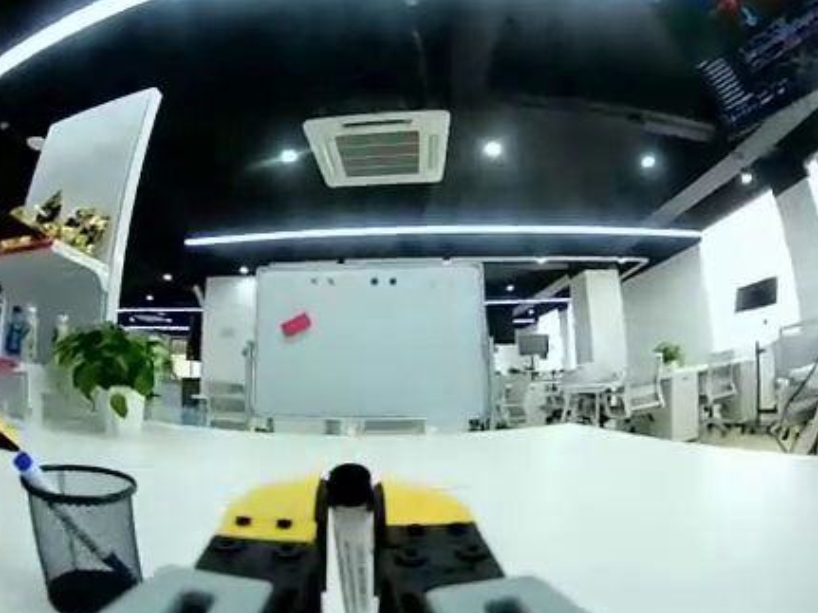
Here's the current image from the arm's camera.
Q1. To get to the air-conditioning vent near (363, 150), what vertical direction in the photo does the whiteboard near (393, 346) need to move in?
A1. up

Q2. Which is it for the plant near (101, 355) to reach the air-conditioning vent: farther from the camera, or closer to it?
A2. farther

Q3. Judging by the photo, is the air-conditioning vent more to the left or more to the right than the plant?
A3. right

